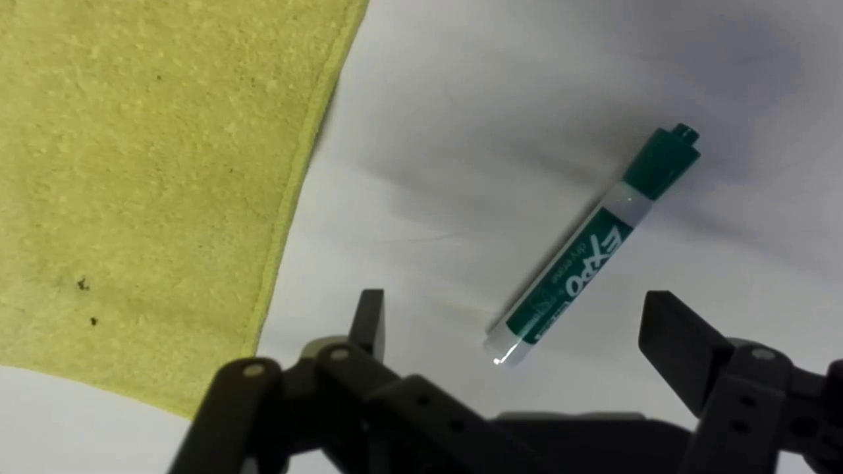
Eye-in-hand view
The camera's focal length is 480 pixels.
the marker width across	0.018 m.
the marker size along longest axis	0.126 m.
